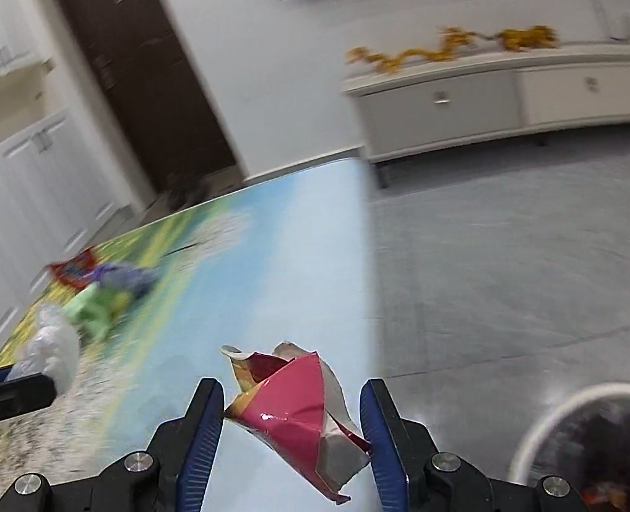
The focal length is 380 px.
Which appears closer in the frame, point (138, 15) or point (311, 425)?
point (311, 425)

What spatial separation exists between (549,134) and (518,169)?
413 millimetres

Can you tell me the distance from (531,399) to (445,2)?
1447 mm

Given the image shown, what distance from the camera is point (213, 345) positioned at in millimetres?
283

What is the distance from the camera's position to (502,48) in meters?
1.233

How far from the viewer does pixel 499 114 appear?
1.221 meters

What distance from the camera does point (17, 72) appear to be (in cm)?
166.0

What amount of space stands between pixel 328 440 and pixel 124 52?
270.2 cm

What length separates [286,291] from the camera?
12.16 inches

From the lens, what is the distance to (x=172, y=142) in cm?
239.6

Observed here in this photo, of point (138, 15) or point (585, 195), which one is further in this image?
point (138, 15)

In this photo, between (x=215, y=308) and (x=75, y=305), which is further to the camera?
(x=75, y=305)

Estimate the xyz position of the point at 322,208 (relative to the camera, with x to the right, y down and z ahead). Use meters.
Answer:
(0.008, -0.050, 0.408)

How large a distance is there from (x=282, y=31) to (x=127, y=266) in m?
1.401

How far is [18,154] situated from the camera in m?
1.634

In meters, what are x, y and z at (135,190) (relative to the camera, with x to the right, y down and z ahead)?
(-1.235, -0.478, 2.430)

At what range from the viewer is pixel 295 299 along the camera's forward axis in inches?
11.68

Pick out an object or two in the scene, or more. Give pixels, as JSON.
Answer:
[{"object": "round white bin", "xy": [613, 480]}]
